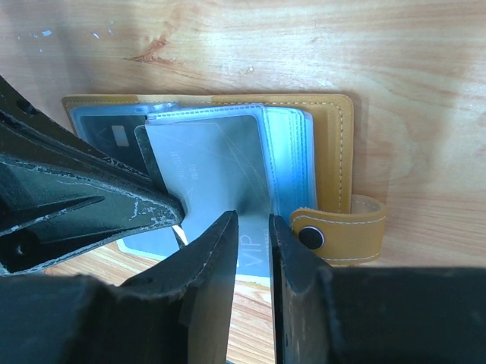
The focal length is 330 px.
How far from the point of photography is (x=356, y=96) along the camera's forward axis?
11.6 cm

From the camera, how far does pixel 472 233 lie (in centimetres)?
11.4

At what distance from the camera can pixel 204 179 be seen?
0.151 m

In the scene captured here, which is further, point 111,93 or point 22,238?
point 111,93

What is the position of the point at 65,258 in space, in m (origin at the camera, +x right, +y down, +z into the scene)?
(-0.083, 0.036, 0.158)

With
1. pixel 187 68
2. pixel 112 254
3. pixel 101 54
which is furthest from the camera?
pixel 112 254

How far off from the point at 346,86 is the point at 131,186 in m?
0.101

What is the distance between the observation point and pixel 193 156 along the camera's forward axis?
146mm

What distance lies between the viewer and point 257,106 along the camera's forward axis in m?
0.126

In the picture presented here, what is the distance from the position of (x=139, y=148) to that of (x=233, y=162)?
0.166 ft

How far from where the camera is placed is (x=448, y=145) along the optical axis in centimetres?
10.7

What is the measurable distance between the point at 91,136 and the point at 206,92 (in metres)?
0.074

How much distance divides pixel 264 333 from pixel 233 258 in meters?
0.084

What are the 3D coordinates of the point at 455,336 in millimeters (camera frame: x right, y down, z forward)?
(19, 14, 28)

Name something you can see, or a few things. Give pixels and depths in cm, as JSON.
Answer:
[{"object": "grey card", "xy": [205, 163], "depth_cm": 14.6}, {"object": "dark card", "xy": [110, 136], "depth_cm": 17.4}, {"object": "card holder", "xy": [330, 152], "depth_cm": 12.4}]

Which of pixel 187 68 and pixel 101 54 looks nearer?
pixel 187 68

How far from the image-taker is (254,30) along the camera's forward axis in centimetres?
12.5

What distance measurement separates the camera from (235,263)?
0.155 m
